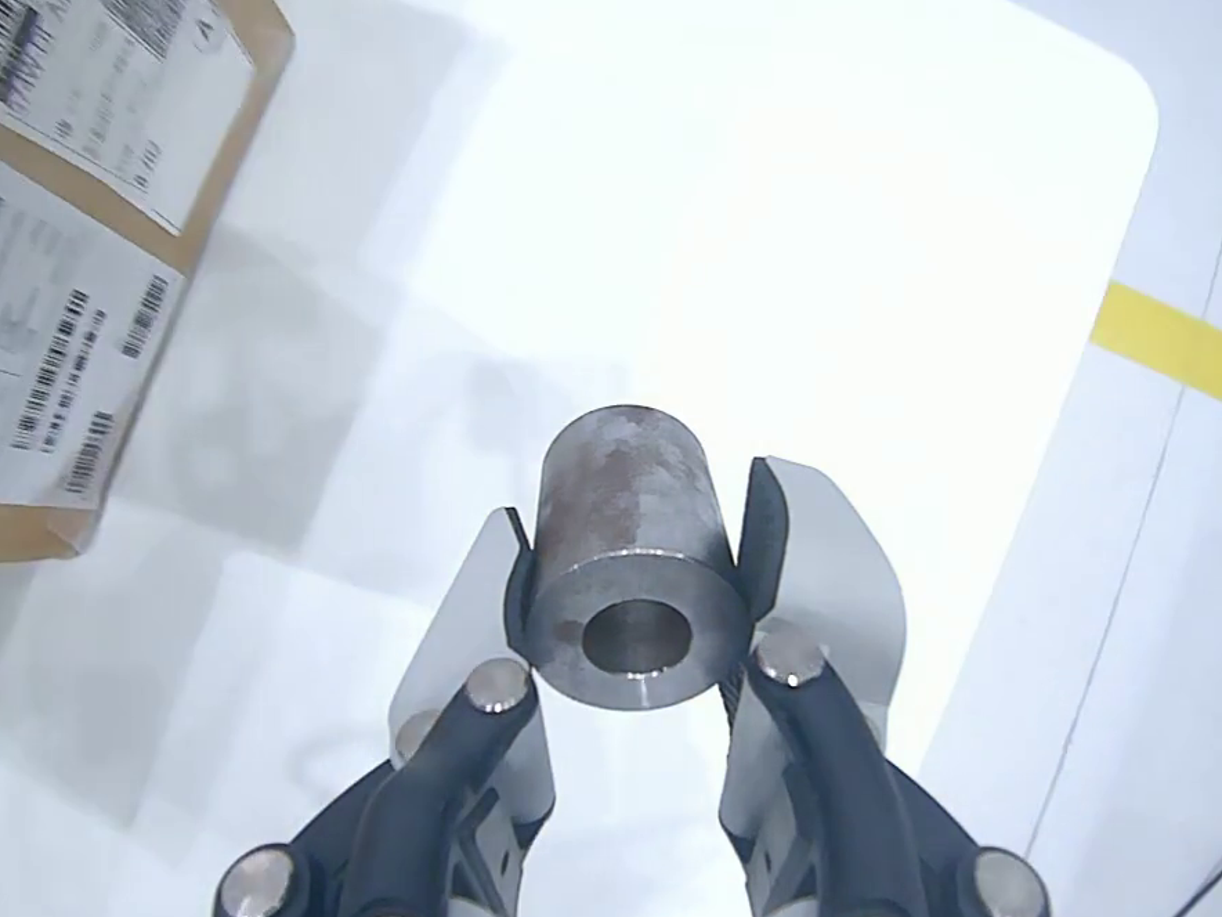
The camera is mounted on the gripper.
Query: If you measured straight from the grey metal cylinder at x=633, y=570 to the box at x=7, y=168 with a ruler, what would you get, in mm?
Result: It's about 223 mm.
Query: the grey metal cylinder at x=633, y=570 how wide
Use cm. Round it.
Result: Somewhere near 3 cm.
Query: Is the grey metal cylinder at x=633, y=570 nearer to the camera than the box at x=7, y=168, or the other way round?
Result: It's the grey metal cylinder.
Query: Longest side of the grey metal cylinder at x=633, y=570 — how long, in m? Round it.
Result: Around 0.05 m, longest side.
